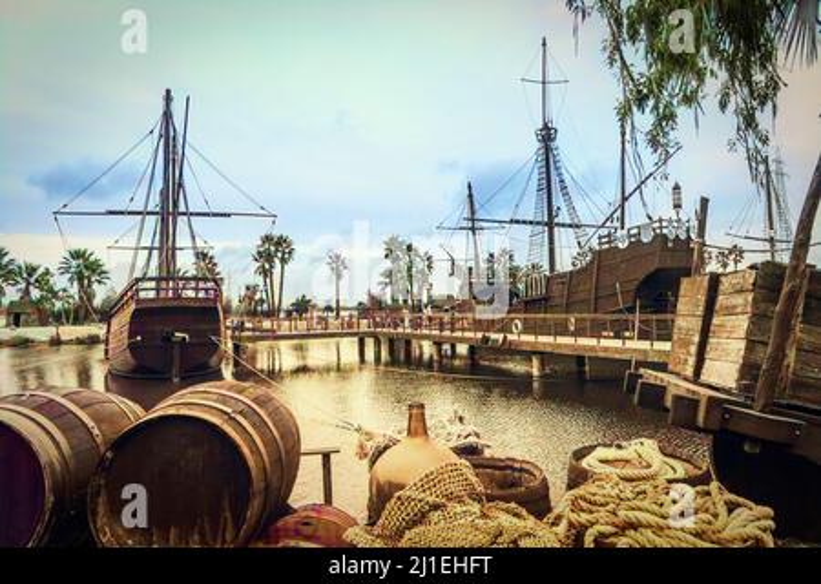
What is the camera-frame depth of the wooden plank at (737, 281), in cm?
468.8
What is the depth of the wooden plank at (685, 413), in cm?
463.3
